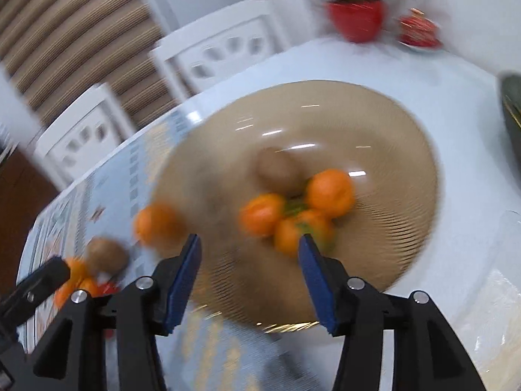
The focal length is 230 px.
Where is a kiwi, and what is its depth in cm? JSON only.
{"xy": [279, 172], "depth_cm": 22.4}
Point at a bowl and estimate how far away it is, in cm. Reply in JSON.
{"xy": [340, 125], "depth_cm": 24.5}
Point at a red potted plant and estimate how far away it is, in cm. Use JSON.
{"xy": [360, 15], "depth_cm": 38.2}
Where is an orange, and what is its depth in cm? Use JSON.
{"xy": [329, 191], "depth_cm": 19.6}
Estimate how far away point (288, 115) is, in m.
0.278
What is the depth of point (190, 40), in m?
0.534
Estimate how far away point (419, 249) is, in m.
0.111
